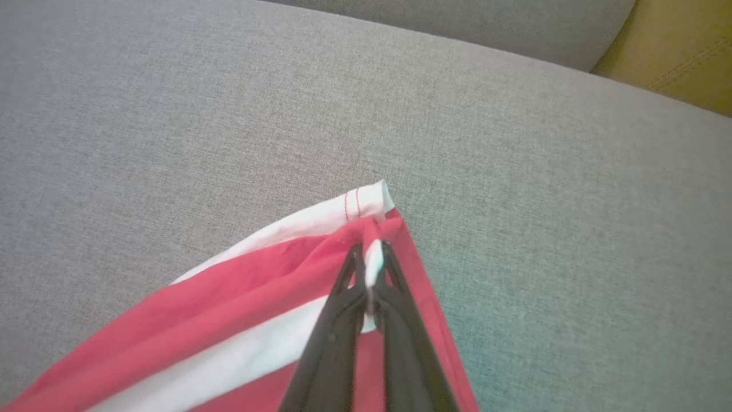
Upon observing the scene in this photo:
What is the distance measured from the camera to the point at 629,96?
16.4cm

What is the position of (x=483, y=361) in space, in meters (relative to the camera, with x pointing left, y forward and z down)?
(-0.056, 0.134, 0.063)

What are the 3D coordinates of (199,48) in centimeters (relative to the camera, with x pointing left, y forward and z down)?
(10.4, 17.1, -11.3)

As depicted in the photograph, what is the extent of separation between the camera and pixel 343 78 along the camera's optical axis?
0.16 meters

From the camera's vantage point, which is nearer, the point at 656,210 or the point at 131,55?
the point at 656,210

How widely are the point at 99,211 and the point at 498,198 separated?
218 millimetres

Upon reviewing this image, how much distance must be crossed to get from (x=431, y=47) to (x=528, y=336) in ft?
0.56

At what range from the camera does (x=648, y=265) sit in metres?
0.14

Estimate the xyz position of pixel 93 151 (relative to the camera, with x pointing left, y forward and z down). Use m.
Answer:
(0.159, 0.158, -0.045)

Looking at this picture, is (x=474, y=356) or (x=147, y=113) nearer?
(x=474, y=356)

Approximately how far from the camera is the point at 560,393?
0.431 ft

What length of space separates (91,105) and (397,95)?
18.5 cm

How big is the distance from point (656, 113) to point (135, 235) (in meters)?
0.31

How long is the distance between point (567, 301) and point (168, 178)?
218 millimetres

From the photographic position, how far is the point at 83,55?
0.17 m

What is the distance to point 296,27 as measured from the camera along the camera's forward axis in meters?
0.17

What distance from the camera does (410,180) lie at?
0.15 m

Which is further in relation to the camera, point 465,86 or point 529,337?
point 465,86

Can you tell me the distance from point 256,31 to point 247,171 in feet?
0.32

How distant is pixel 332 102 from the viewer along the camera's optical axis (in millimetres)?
159

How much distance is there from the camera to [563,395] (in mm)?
131
